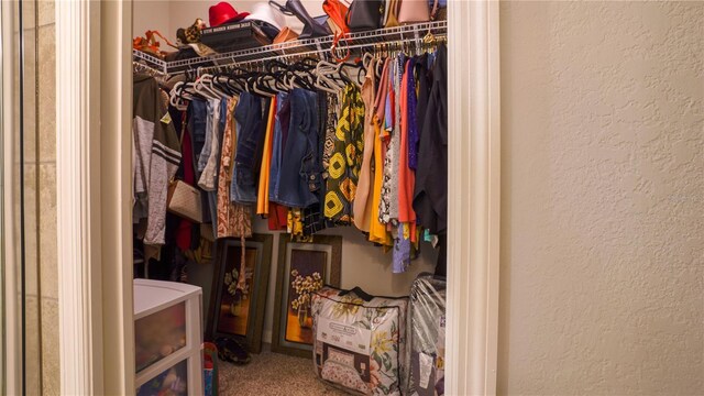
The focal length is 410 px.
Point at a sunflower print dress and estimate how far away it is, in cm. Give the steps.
Position in the image: (345, 157)
Edge pixels: (337, 223), (354, 86)
Size in the image = sqrt((354 - 337)^2 + (223 - 86)^2) = 138 px
Real size: about 66.5 cm
Depth = focal length * real size / size in the image = 410 * 66.5 / 138 = 197.6 cm
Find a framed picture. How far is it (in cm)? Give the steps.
Position in the image: (299, 287)
Edge pixels: (284, 352), (317, 235)
Size in the image = sqrt((317 - 284)^2 + (352 - 235)^2) = 122 px
Real size: about 70.9 cm
Depth = focal length * real size / size in the image = 410 * 70.9 / 122 = 238.3 cm
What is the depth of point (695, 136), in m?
0.72
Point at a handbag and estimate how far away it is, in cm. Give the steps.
Position in the image: (184, 196)
Edge pixels: (182, 125), (187, 219)
Size in the image = sqrt((187 - 182)^2 + (219 - 125)^2) = 94 px
Real size: about 50.1 cm
Depth = focal length * real size / size in the image = 410 * 50.1 / 94 = 218.5 cm
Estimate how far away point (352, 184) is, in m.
1.94
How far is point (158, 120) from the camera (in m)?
2.06
